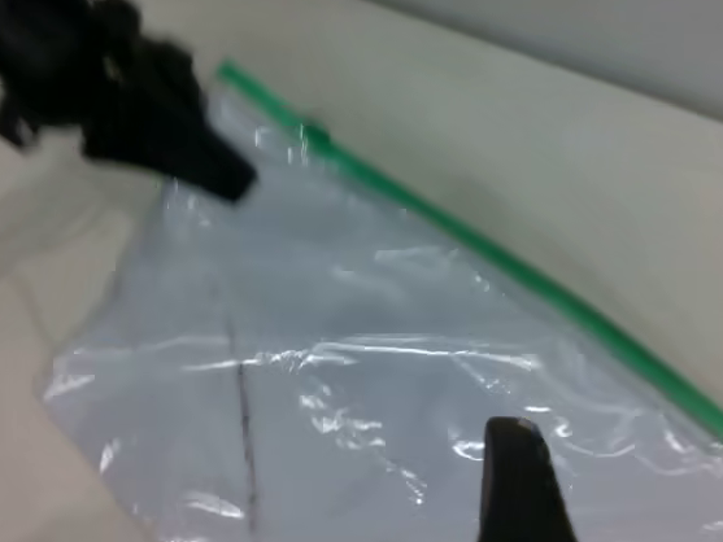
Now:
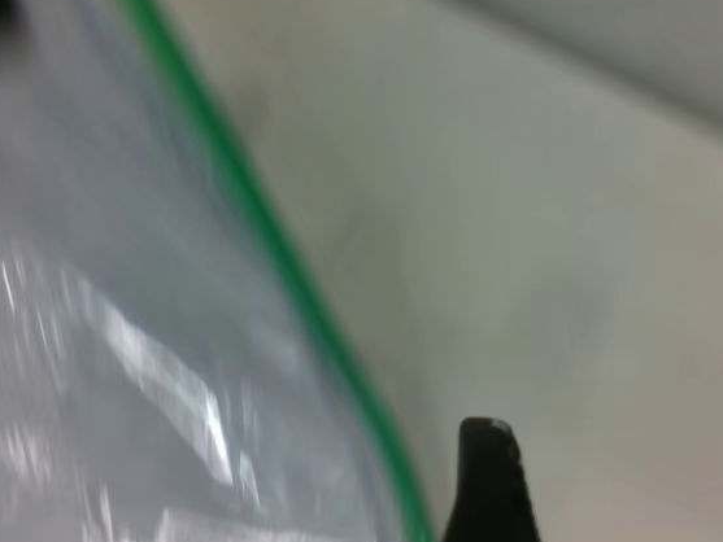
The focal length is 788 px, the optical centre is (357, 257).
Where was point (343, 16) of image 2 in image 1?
[515, 90]
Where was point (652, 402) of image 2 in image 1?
out of view
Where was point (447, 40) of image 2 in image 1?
[611, 102]
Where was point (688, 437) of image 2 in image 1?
out of view
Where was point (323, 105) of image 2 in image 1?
[512, 169]
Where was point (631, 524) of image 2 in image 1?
out of view
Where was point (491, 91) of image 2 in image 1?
[658, 143]
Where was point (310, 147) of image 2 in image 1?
[508, 205]
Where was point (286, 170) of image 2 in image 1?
[490, 227]
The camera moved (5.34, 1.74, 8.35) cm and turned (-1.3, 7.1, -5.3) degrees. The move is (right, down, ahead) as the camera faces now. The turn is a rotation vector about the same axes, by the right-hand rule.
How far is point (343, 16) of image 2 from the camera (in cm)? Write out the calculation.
Match in image 1: (515, 90)
Lens distortion: small
With the camera's turn undone = (515, 90) rotated by (1.3, -7.1, 5.3) degrees = (431, 85)
Shift in x = 431 - 343 = 88 px
Pixels from centre = 431 - 357 = 74 px
Depth = (focal length * move right - pixels from centre * move ahead) / shift = (788 * 5.34 - 74 * 8.35) / 88 = (4207.92 - 617.9) / 88 = 3590.02 / 88 = 40.8 cm
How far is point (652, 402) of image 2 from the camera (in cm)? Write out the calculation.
Match in image 1: out of view, so can't triangulate
Estimated depth ~ 28.6 cm
